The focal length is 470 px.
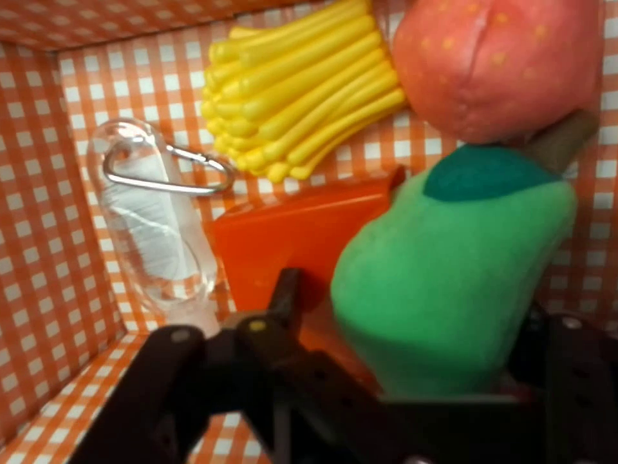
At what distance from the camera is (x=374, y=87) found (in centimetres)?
16.0

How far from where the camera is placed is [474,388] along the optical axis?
0.130 meters

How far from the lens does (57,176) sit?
20.9 centimetres

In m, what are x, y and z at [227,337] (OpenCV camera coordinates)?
(-0.021, 0.028, 0.123)

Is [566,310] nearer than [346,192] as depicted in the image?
No

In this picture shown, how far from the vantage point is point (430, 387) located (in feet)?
0.436

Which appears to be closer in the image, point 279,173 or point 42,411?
point 279,173

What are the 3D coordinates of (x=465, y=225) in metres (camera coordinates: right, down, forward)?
(0.042, -0.002, 0.129)

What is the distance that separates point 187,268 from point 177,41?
95mm

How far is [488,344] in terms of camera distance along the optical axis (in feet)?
0.411

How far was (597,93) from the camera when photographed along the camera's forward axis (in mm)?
164

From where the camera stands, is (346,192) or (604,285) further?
(604,285)

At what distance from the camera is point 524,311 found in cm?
12.9

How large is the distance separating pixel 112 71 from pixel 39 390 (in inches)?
5.58

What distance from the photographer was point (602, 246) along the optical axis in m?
0.181

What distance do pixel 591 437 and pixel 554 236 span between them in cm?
6.4

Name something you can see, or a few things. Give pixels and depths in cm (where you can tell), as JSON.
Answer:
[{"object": "green plushy", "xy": [454, 278], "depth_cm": 12.6}, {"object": "red-orange container", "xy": [295, 239], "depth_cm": 16.0}, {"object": "pinkish-red toy", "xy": [501, 65]}]
